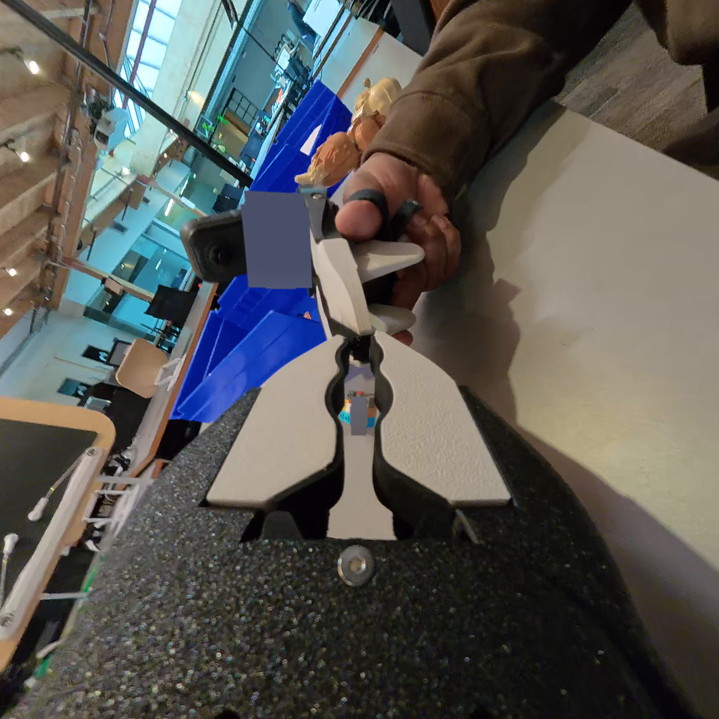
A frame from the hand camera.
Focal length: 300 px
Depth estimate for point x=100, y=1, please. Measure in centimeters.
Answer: Around 372.5 centimetres.
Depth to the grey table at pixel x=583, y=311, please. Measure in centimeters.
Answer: I'd estimate 16.9 centimetres.
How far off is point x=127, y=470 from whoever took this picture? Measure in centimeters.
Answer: 175.1 centimetres or so.
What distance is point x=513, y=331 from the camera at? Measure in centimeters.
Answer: Close to 19.6 centimetres.
